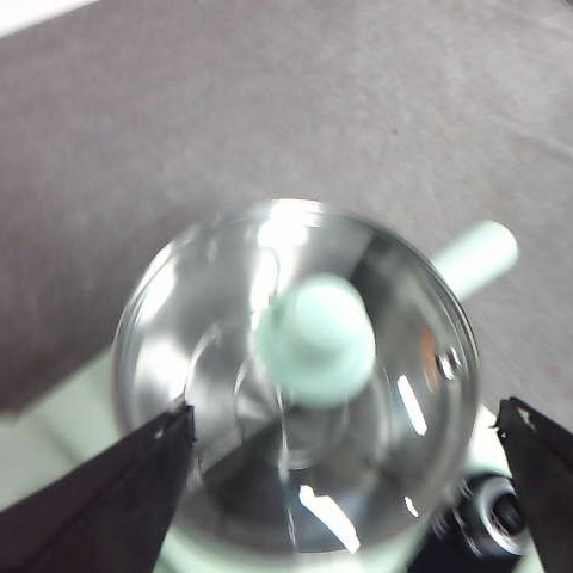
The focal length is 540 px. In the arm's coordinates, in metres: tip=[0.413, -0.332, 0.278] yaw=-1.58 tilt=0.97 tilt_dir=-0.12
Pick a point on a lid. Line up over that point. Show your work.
Lid: at (316, 345)
Where the gripper would land: (307, 520)
Offset right in the picture ≈ -0.002 m
Offset up in the picture ≈ 0.050 m
Picture right, in the arm's axes = (cos(yaw), sin(yaw)) = (cos(-1.58), sin(-1.58)) = (-0.009, -1.000)
Picture up, in the arm's axes = (-sin(yaw), cos(yaw)) = (1.000, -0.009)
Move = offset right × picture right + offset up × picture up = -0.002 × (-0.009, -1.000) + 0.050 × (1.000, -0.009) = (0.050, 0.002) m
Target = tip + move = (0.413, -0.332) + (0.050, 0.002) = (0.463, -0.330) m
Distance to move = √(0.050² + 0.002²) = 0.050 m
Already lined up (within 0.02 m)? 0.050 ≥ 0.02, so no
